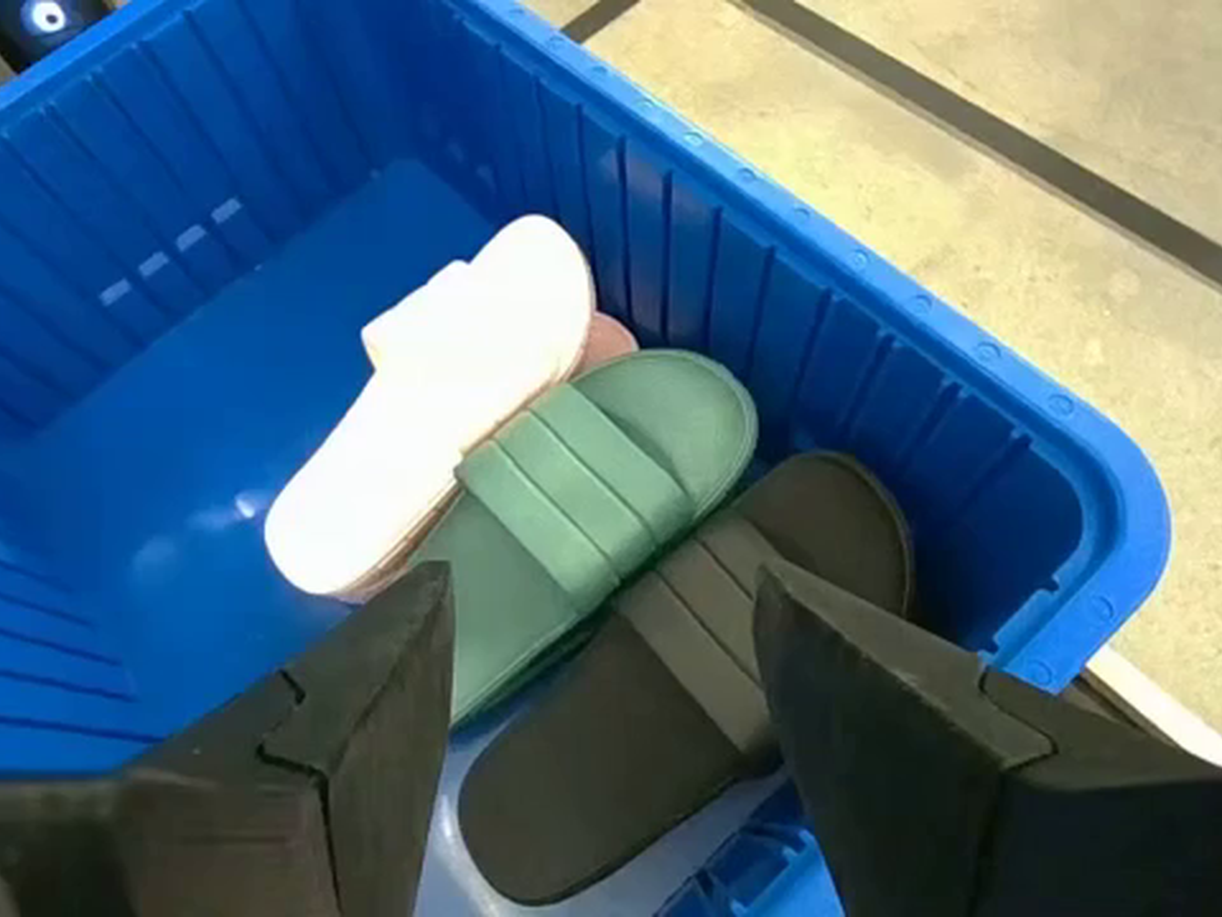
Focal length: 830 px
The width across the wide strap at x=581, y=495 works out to 0.093 m.
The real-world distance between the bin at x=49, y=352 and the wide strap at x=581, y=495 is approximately 0.411 m.
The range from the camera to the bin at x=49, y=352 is 0.567 m.
